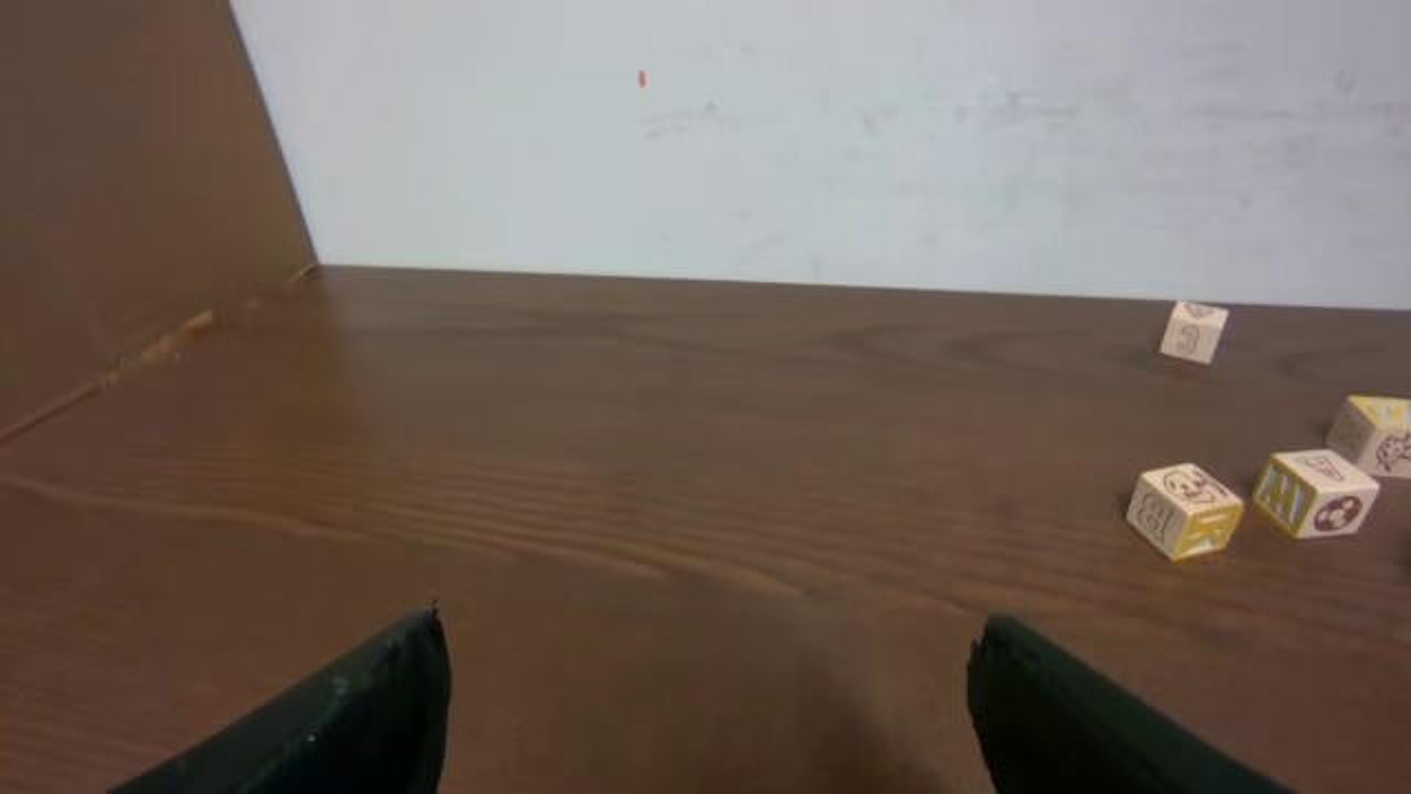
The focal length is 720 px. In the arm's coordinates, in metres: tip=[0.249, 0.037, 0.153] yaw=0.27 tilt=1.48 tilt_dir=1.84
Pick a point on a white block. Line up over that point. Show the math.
White block: pixel (1182, 514)
Going straight down, the gripper lands: below the picture
Gap right in the picture ≈ 0.205 m
Gap up in the picture ≈ 0.178 m
Picture right, in the arm's axes = (cos(yaw), sin(yaw)) = (cos(0.27), sin(0.27)) = (0.964, 0.267)
Picture up, in the arm's axes = (-sin(yaw), cos(yaw)) = (-0.267, 0.964)
Move = gap right × picture right + gap up × picture up = 0.205 × (0.964, 0.267) + 0.178 × (-0.267, 0.964) = (0.150, 0.226) m
Target = tip + move = (0.249, 0.037) + (0.150, 0.226) = (0.399, 0.263) m
Length of the move = √(0.150² + 0.226²) = 0.271 m
Lined up to begin with (within 0.02 m)? 0.271 ≥ 0.02, so no
